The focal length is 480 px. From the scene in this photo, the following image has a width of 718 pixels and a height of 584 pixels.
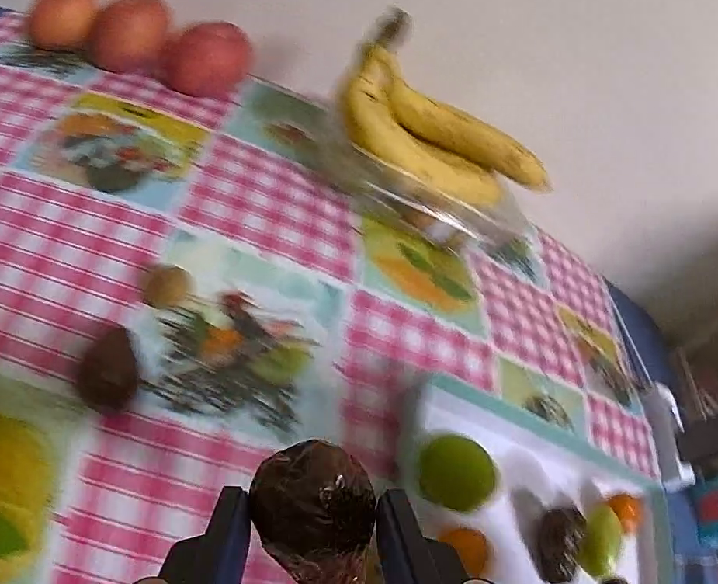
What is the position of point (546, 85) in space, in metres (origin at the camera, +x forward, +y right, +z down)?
(0.457, 0.204, -0.229)

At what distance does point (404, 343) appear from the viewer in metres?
0.316

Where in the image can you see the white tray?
(549, 442)

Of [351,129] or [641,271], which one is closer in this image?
[351,129]

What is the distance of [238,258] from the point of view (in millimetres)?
287

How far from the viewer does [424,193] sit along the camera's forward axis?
35.7cm

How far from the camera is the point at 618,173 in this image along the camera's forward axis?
0.519 meters

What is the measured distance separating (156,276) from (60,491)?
0.118 metres

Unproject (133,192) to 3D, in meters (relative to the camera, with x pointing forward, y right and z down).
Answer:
(0.277, -0.141, -0.068)

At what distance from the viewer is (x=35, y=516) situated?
147mm

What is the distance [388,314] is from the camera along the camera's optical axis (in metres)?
0.322

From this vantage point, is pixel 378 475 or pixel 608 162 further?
pixel 608 162

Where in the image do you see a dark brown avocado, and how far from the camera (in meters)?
(316,523), 0.096 meters

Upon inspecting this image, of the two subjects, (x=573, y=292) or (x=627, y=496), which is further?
(x=573, y=292)

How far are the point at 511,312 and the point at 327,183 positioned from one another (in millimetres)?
194

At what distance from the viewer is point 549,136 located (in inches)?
19.58

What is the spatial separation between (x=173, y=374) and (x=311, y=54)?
371mm

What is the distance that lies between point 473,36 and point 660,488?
1.539 ft

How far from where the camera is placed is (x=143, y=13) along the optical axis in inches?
13.06

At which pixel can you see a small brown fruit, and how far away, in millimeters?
(168,284), 231 millimeters
